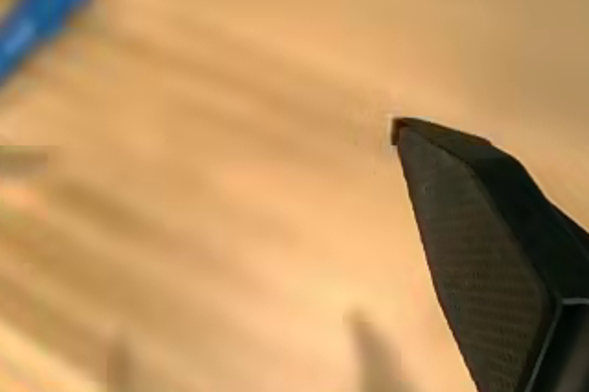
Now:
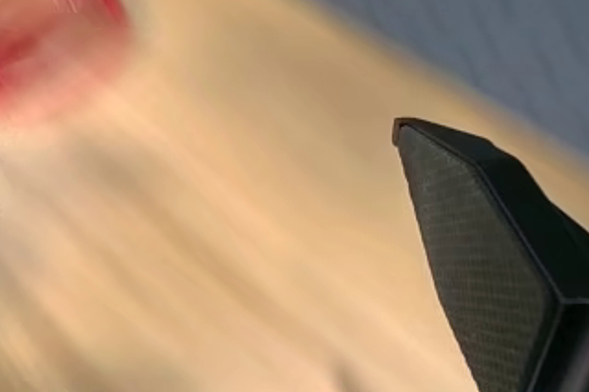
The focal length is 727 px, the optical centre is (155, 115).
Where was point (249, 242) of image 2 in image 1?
[144, 39]
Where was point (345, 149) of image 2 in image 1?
out of view
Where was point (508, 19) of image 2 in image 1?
out of view
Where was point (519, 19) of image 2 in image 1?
out of view
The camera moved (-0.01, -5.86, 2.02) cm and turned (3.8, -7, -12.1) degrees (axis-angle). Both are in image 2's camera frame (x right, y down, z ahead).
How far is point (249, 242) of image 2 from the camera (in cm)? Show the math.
Same point in image 1: (144, 39)
Lens distortion: small
Without the rotation = (144, 39) rotated by (-3.8, 7, 12.1) degrees = (244, 96)
Disparity in y = 96 - 242 = -146 px
Pixels from centre = 96 - 115 = -19 px
Depth = (focal length · move down - pixels from centre · move ahead) / disparity = (727 · (-5.86) - (-19) · 2.02) / (-146) = (-4260.22 - (-38.38)) / (-146) = -4221.84 / (-146) = 28.9 cm
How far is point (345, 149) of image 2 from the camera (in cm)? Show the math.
Same point in image 1: out of view, so can't triangulate
Depth ≈ 30.1 cm
